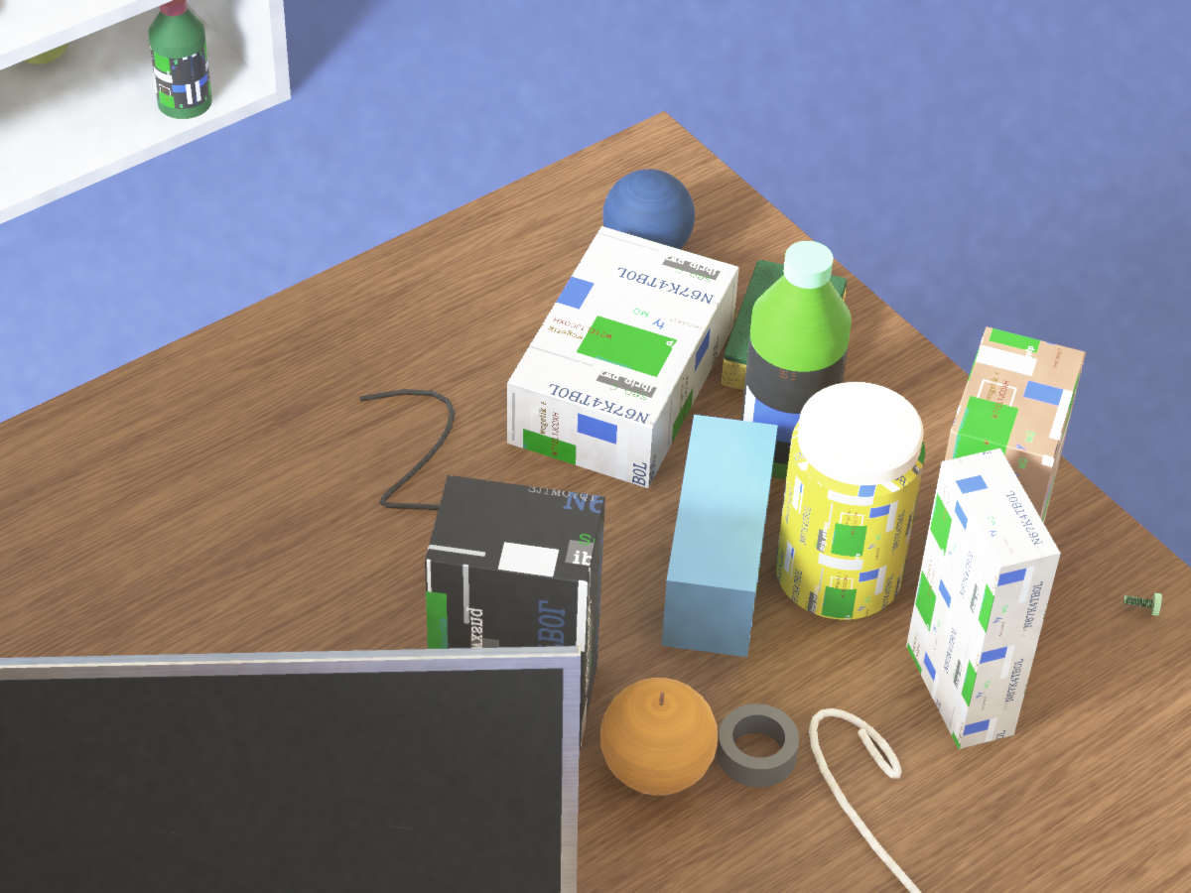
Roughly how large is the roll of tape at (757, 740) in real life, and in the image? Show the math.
Actual span ~ 5.2 cm
Opposite edges: (752, 786), (762, 704)
Apparent span = sqrt((762 - 752)**2 + (786 - 704)**2) = 83 px
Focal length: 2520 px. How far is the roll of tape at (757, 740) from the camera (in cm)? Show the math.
Depth = focal length * actual span / apparent span = 2520 * 5.2 / 83 = 157.9 cm
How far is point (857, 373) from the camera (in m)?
1.765
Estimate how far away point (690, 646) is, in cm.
159.3
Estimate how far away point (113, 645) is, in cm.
158.5
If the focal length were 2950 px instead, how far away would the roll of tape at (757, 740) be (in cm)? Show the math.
Depth = focal length * actual span / apparent span = 2950 * 5.2 / 83 = 184.8 cm
